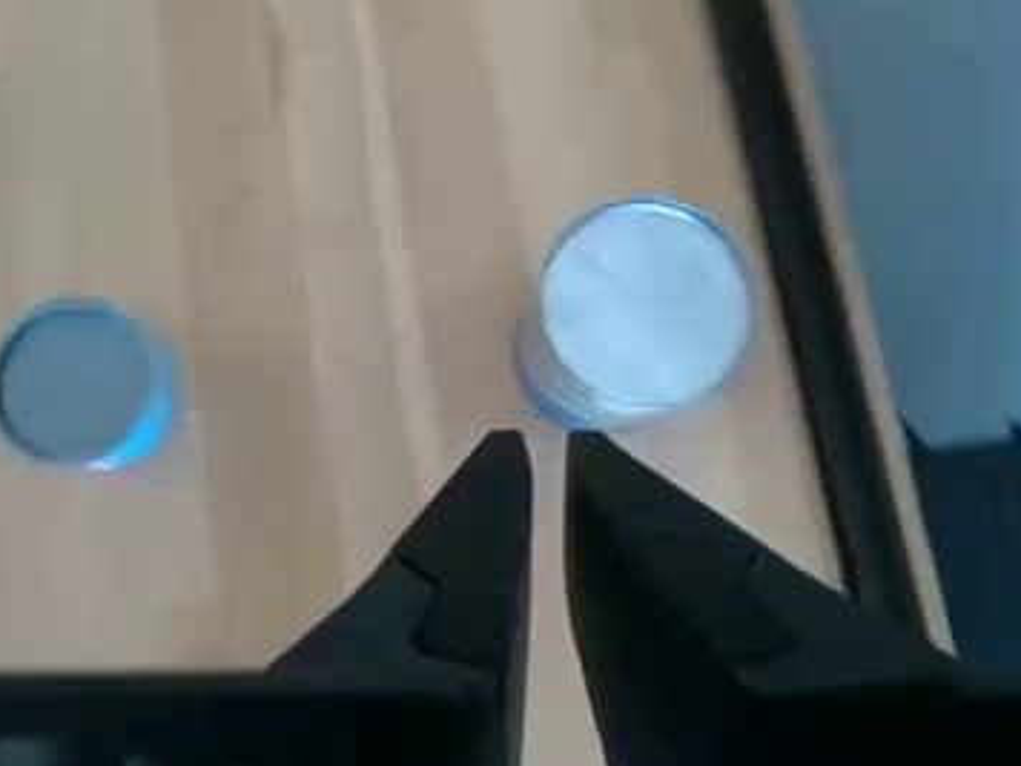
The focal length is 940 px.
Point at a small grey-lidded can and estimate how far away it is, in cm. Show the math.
Location: (635, 331)
Endpoints: (529, 314), (752, 314)
Size in pixels = 752 - 529 = 223 px
Real size ≈ 7.0 cm
Distance from the camera = focal length * real size / size in pixels = 940 * 7.0 / 223 = 29.5 cm
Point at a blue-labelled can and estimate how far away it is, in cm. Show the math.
Location: (87, 368)
Endpoints: (84, 299), (84, 466)
Size in pixels = 466 - 299 = 167 px
Real size ≈ 6.4 cm
Distance from the camera = focal length * real size / size in pixels = 940 * 6.4 / 167 = 36.0 cm
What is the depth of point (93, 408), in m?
0.354
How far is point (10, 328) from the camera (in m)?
0.386
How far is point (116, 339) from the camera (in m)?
0.358
